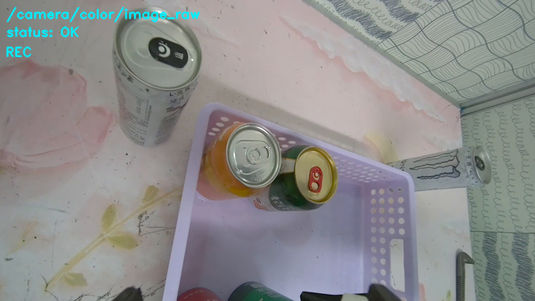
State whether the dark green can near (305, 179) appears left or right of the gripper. Right
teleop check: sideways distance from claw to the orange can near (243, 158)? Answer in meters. 0.010m to the left
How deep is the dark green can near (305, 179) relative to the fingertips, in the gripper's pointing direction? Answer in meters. Approximately 0.139m
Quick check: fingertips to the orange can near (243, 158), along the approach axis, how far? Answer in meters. Approximately 0.122m
